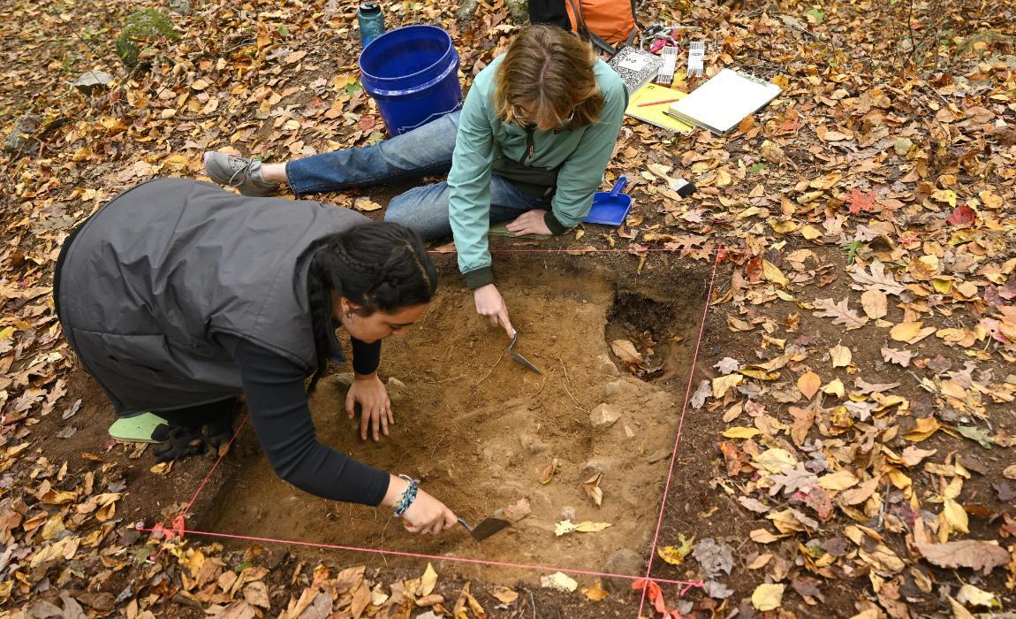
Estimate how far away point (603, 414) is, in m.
3.12
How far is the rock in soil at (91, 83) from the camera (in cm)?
603.5
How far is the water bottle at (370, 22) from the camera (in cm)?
524.6
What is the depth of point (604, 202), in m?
3.90
